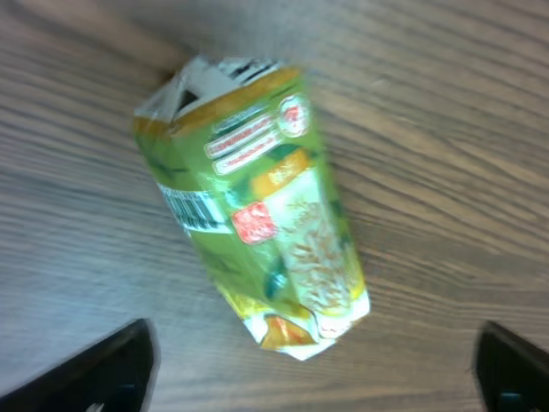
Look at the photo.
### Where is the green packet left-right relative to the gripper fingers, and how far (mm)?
24 left

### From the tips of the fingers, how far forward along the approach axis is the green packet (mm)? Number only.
32

